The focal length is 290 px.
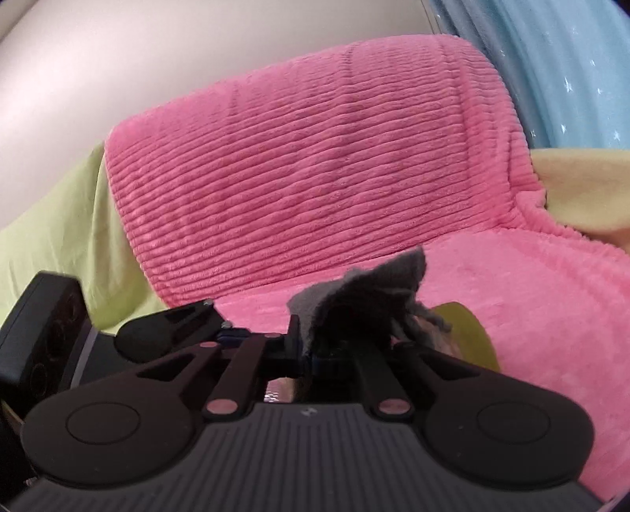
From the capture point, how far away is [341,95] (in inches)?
19.21

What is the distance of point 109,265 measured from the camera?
1.948 feet

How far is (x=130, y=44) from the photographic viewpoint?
2.344 feet

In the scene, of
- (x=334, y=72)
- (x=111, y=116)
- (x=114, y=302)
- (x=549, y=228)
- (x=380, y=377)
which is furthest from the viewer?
(x=111, y=116)

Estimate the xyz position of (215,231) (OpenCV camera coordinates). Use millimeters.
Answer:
(-174, -37, 534)

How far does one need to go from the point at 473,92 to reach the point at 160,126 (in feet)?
2.12

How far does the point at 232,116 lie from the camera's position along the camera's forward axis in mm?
497

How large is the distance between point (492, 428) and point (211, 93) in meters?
0.64

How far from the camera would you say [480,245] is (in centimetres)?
45.1

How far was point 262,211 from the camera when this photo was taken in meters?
0.52

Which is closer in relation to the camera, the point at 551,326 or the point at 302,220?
the point at 551,326

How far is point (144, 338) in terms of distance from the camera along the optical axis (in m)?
0.18

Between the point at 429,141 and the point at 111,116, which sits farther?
the point at 111,116

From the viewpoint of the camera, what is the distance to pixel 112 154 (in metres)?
0.51

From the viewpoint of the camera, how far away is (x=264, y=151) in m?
0.50

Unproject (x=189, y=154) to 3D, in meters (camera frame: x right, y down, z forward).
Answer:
(-0.224, -0.184, 0.501)

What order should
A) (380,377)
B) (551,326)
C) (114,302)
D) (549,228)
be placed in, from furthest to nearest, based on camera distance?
1. (114,302)
2. (549,228)
3. (551,326)
4. (380,377)

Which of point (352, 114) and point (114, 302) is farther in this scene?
point (114, 302)

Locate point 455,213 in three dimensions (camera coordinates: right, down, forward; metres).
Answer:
(0.292, -0.075, 0.525)

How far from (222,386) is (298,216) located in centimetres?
47.3

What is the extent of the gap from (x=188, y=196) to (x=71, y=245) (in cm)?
41.5

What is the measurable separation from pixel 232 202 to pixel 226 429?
50.2cm

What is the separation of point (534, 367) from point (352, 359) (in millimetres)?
219
